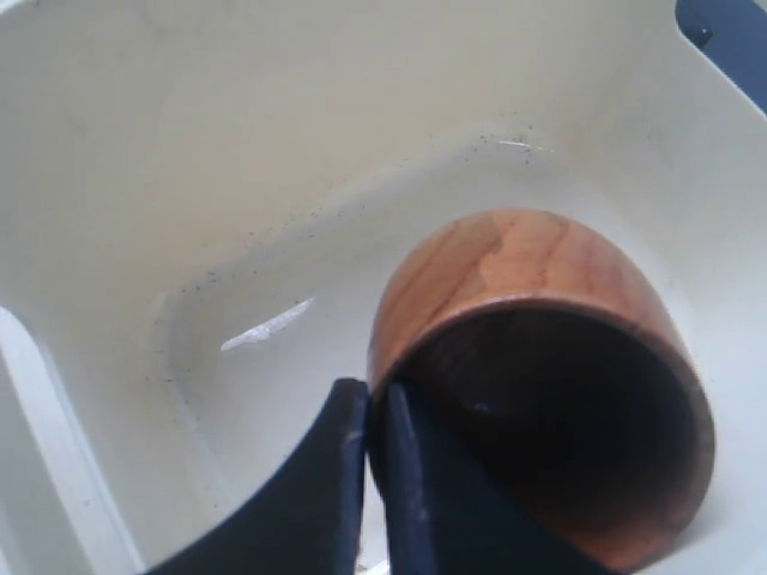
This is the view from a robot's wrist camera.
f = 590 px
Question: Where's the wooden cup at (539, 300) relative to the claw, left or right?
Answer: right

